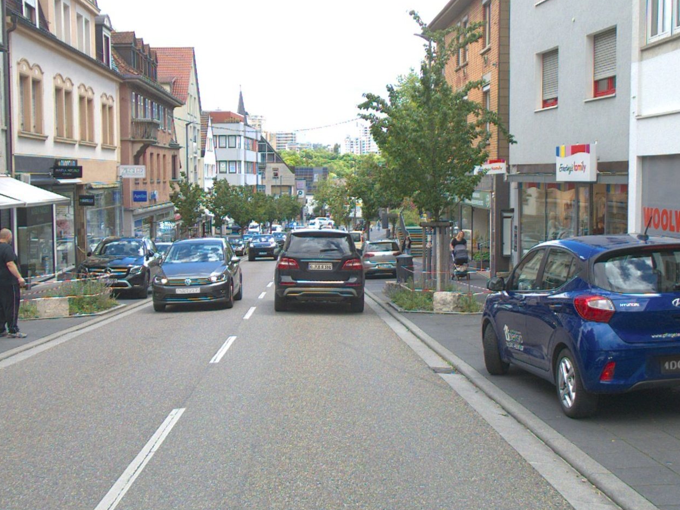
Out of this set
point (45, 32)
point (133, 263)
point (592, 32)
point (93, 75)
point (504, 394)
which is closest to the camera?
point (504, 394)

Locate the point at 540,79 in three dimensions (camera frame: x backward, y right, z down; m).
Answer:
(-24.68, 5.64, -4.71)

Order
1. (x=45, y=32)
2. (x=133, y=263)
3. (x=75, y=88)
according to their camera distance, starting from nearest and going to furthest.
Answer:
(x=133, y=263)
(x=45, y=32)
(x=75, y=88)

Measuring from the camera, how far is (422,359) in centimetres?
1129

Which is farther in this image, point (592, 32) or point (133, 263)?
point (133, 263)

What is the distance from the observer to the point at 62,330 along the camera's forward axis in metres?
15.3

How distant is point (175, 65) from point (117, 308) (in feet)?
204

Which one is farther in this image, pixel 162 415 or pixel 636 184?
pixel 636 184

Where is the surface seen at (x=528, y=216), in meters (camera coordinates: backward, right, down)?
(-26.54, 5.67, -1.11)

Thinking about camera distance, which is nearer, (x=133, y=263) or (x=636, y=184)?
(x=636, y=184)

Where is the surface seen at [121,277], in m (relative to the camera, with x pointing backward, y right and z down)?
(-23.18, -5.80, 0.58)

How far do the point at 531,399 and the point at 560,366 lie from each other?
484mm

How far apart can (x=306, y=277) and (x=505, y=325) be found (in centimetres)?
835

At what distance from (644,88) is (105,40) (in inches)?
1113

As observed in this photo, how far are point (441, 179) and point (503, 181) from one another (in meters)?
11.3

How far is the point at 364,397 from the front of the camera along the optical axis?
848 cm

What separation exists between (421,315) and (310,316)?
2.20m

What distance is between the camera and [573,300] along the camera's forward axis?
24.9ft

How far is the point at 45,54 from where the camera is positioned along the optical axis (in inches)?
1188

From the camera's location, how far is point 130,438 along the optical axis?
22.2 feet

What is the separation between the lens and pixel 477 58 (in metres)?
33.6

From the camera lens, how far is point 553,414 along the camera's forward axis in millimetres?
7720

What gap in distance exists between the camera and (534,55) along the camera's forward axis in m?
24.7
